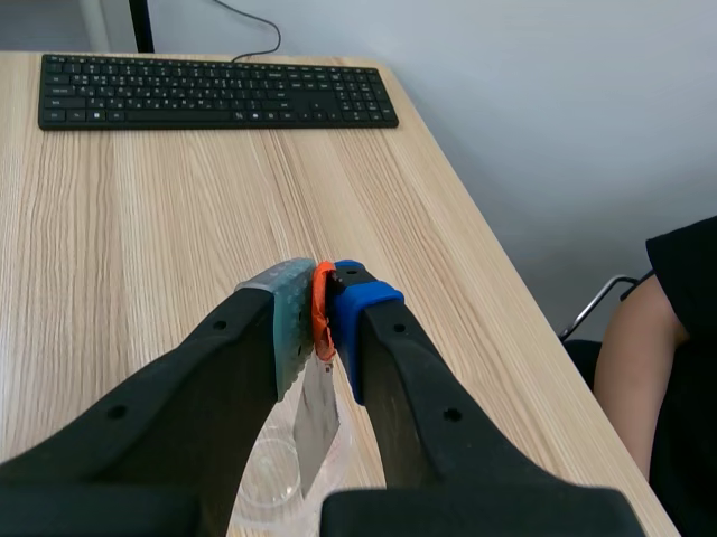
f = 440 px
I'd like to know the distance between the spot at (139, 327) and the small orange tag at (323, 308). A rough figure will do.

roughly 12 inches

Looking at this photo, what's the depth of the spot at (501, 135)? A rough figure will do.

roughly 28 inches

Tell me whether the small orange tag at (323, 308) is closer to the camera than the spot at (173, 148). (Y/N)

Y

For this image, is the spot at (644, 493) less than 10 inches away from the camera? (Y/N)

N

